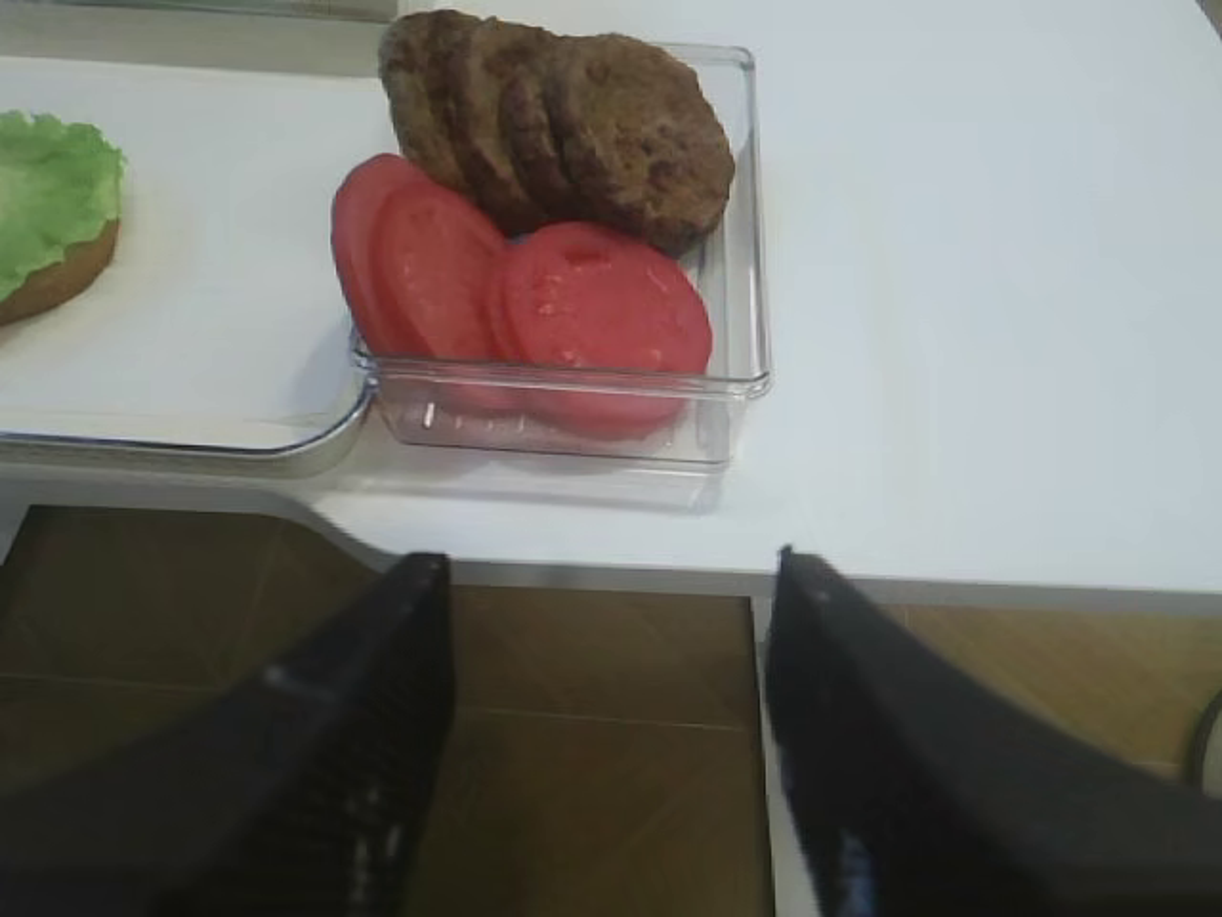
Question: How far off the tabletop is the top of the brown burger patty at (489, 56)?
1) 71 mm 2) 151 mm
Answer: 1

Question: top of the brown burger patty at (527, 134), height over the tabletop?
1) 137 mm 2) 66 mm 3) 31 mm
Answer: 2

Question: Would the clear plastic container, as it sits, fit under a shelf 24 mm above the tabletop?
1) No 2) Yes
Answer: 1

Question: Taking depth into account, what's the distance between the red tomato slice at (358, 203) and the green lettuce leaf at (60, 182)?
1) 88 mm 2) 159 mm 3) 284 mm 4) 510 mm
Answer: 2

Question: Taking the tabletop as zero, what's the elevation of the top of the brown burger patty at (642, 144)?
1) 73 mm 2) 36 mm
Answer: 1

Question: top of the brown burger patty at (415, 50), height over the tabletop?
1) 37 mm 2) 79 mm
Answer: 2

